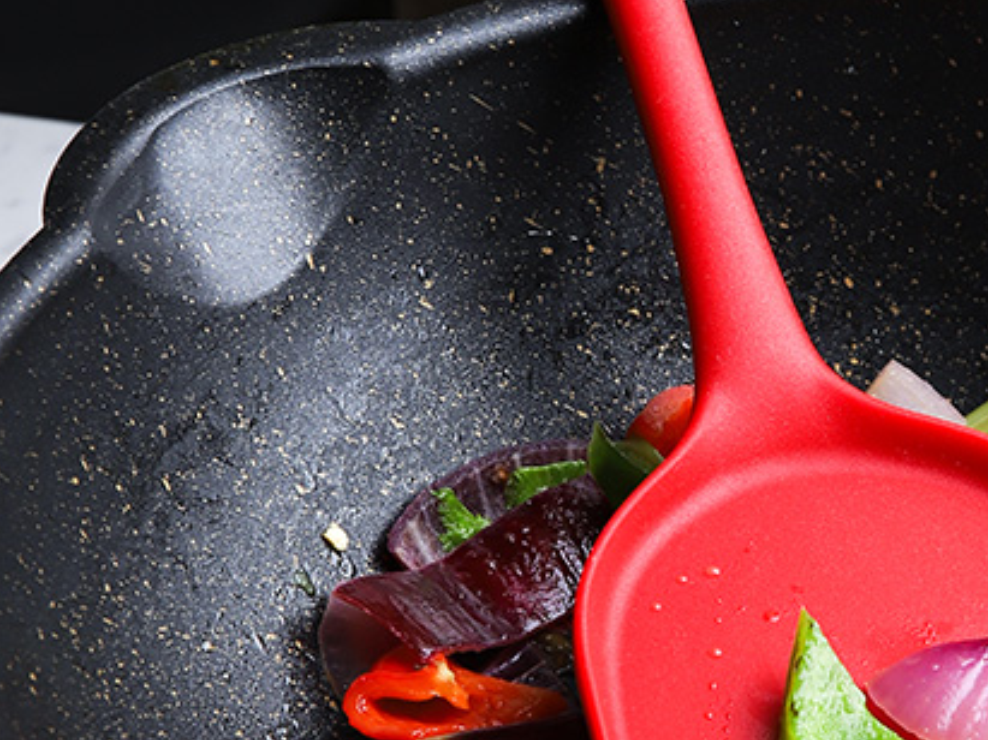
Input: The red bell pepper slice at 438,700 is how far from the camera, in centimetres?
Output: 52.5 centimetres
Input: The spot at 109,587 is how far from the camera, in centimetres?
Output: 51.0 centimetres
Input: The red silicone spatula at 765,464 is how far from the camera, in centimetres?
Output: 54.5 centimetres
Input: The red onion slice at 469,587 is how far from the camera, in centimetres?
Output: 53.6 centimetres
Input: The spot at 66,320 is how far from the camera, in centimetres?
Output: 49.7 centimetres
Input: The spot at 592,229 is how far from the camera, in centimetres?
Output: 58.0 centimetres
